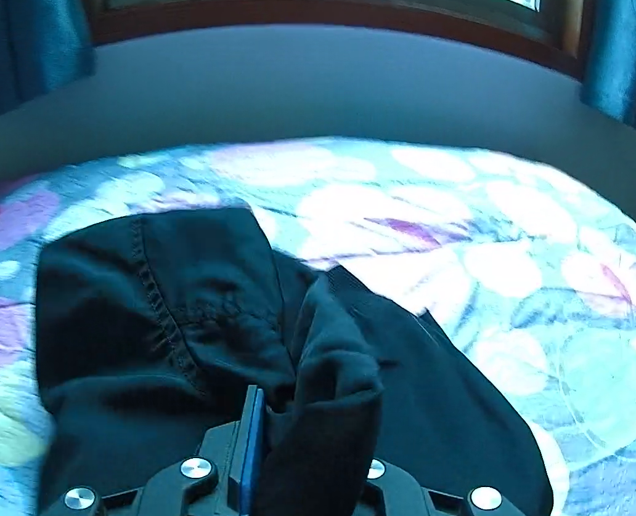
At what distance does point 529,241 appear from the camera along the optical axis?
0.425 meters

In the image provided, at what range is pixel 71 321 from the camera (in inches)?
7.17

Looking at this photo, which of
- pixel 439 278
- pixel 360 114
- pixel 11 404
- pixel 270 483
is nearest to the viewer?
pixel 270 483

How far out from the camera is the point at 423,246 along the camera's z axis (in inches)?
15.38

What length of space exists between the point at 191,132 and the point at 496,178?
540 mm

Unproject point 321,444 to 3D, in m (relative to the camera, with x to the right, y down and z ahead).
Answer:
(0.001, 0.042, 0.078)

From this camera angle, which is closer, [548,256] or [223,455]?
[223,455]

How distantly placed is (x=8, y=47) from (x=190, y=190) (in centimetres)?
40.7

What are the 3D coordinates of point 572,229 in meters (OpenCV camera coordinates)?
(0.369, -0.052, 0.463)

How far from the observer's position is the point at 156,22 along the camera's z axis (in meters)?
0.550

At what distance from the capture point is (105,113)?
1.999ft

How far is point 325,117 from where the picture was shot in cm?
71.2

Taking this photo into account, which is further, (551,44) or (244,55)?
(551,44)

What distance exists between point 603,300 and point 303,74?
1.999 feet

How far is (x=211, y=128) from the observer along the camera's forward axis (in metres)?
0.678

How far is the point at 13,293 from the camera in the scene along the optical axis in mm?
299

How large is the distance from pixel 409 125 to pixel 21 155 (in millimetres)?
807

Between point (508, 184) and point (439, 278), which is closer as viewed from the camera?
point (439, 278)

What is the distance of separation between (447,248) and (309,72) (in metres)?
0.460

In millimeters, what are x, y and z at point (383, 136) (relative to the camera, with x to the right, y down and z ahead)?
(136, -253, 755)

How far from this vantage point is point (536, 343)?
0.303 m

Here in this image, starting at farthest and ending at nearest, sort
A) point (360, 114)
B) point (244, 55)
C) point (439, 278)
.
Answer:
point (360, 114), point (244, 55), point (439, 278)

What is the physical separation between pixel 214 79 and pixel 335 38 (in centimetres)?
23.8
